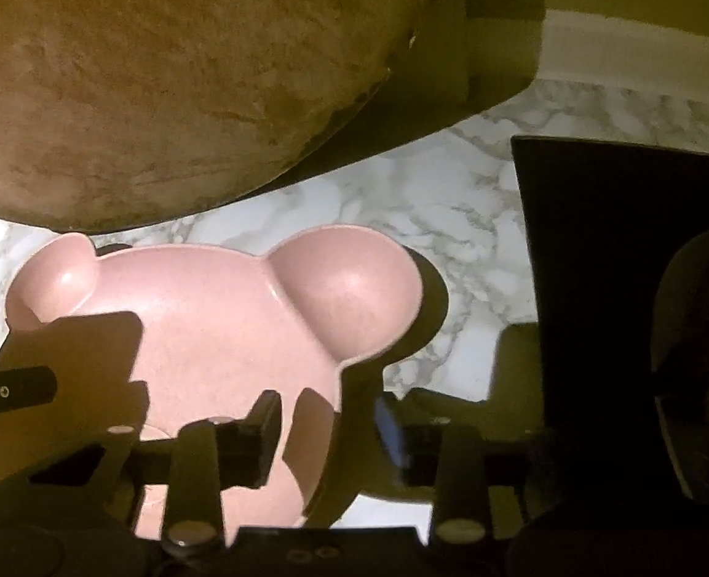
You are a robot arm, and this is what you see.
In the real scene, the point at [660, 63] and the pink bear-shaped plate at [216, 318] are separated by 14.8 inches, point to point.
From where the picture was taken, the point at [228, 72] is about 8.0 inches away.
Relative to the camera, the black hob at [585, 244] sits at a depth of 8.5 inches.
When the point at [81, 64] and the point at [10, 195] are compared by camera distance, the farther is the point at [10, 195].
The pink bear-shaped plate at [216, 318] appears at a camera distance of 7.9 inches.
